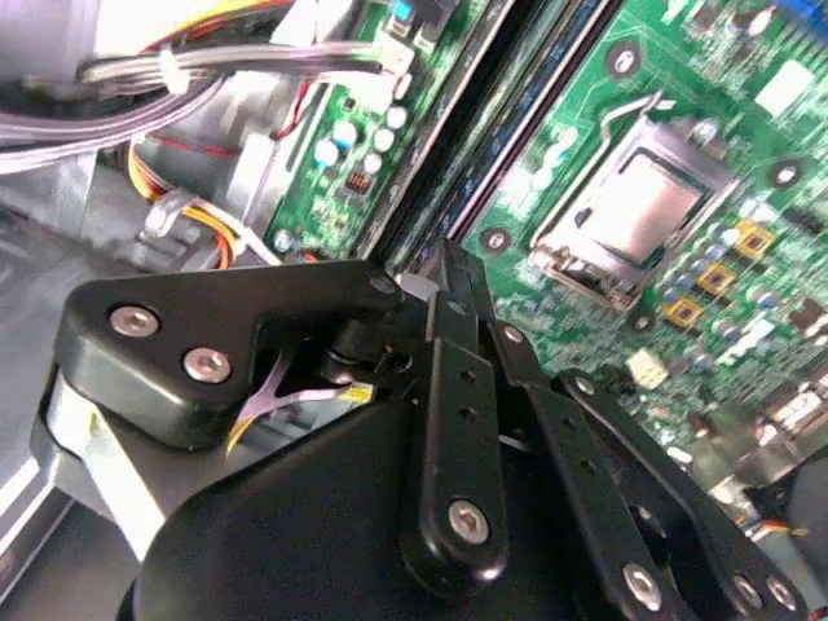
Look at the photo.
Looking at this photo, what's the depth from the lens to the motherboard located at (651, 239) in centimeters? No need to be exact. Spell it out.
Nineteen centimetres
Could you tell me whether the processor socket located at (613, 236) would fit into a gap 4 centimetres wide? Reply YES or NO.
NO
